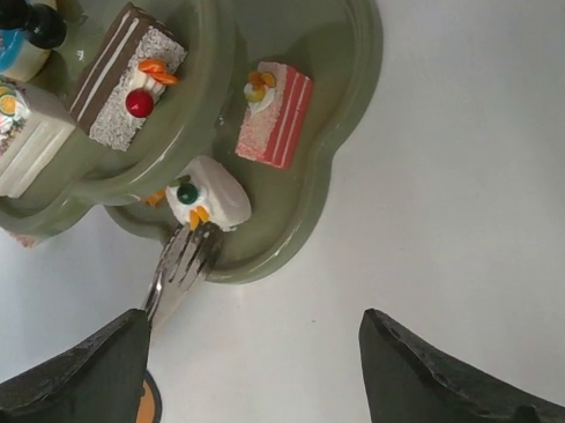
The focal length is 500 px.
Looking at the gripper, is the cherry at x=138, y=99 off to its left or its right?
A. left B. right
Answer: A
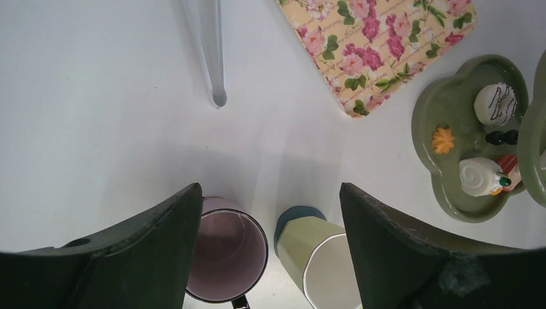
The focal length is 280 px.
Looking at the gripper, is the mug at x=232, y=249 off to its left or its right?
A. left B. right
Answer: A
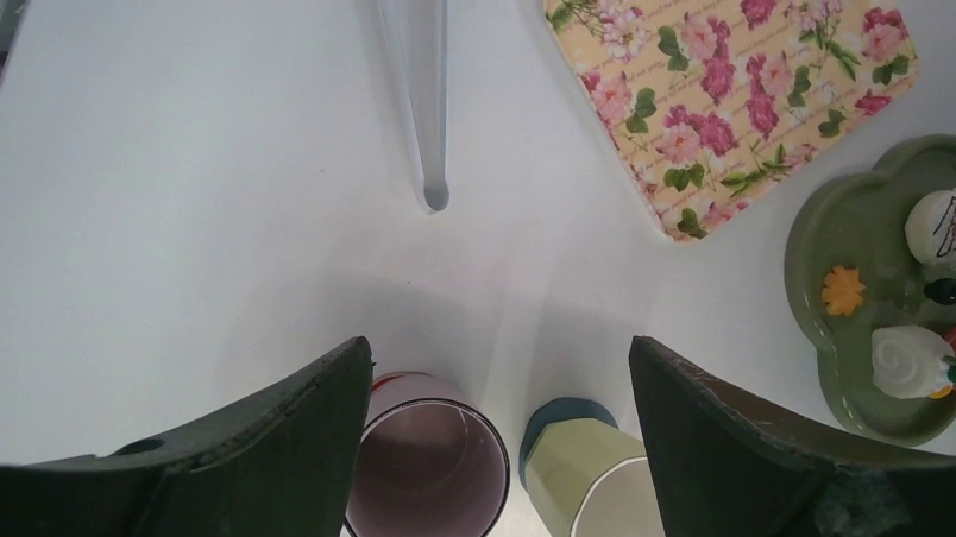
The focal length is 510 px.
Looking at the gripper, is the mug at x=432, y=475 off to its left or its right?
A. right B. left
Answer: B
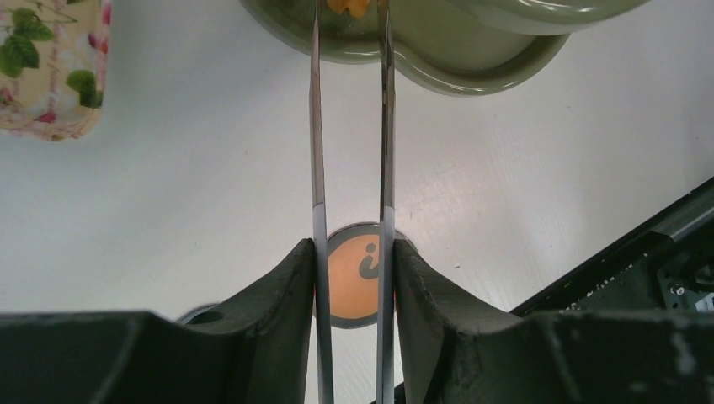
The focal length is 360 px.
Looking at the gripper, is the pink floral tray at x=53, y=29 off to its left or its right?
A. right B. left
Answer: B
